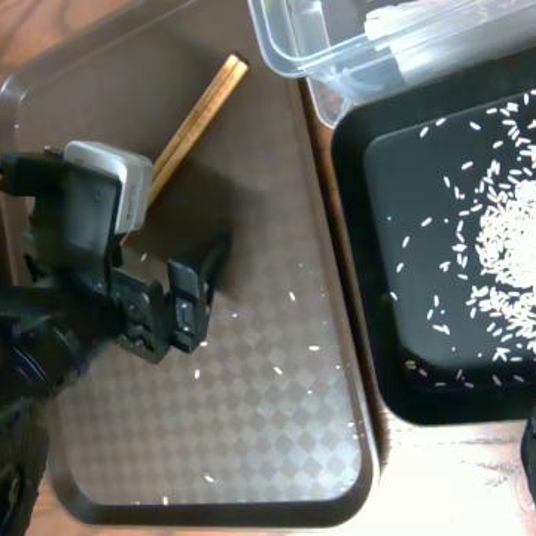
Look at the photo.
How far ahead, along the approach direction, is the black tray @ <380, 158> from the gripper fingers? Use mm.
Approx. 245 mm
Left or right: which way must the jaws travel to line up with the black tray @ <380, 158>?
Right
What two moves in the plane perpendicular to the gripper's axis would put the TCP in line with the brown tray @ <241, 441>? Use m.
Left by 0.028 m and down by 0.196 m
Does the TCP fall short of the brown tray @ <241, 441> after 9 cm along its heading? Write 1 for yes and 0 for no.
1
